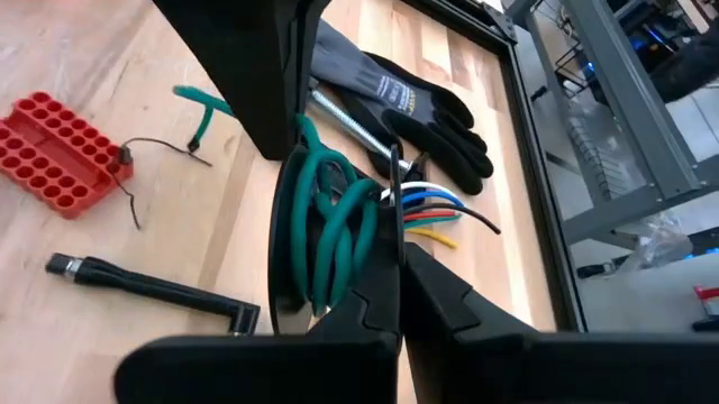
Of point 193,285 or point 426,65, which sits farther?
point 426,65

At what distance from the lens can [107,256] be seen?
7.77 inches

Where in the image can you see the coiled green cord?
[326,225]

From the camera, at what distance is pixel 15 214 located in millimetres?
186

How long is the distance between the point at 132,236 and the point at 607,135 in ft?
5.41

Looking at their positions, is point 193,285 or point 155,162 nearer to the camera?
point 193,285

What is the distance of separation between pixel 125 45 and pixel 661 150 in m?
1.30

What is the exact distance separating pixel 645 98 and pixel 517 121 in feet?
3.16

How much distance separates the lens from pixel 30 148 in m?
0.19

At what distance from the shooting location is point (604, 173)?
4.118ft

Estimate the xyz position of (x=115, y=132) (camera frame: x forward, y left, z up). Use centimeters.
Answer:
(22.9, 15.5, 4.3)

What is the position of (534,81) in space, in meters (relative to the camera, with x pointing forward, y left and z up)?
(2.501, -1.229, 0.825)

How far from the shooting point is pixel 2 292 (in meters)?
0.17

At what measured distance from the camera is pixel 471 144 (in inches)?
15.10

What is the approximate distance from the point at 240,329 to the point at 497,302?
0.22 meters

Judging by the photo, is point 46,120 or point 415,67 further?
point 415,67

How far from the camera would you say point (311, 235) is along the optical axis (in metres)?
0.11

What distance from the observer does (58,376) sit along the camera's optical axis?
0.17m
